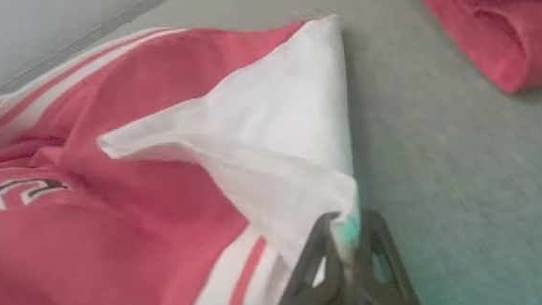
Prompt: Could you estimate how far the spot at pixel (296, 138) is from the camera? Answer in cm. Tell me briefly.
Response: The estimated depth of the spot at pixel (296, 138) from the camera is 15.2 centimeters.

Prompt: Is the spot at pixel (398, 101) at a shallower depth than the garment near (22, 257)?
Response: no

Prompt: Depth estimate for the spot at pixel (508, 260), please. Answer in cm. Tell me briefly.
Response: Relative to the camera, the spot at pixel (508, 260) sits at a depth of 11.6 centimeters.

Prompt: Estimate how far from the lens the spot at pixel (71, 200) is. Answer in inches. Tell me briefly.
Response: The distance between the lens and the spot at pixel (71, 200) is 6.3 inches.

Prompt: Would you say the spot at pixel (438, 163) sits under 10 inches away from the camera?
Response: yes

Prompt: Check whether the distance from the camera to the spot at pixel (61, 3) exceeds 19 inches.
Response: yes

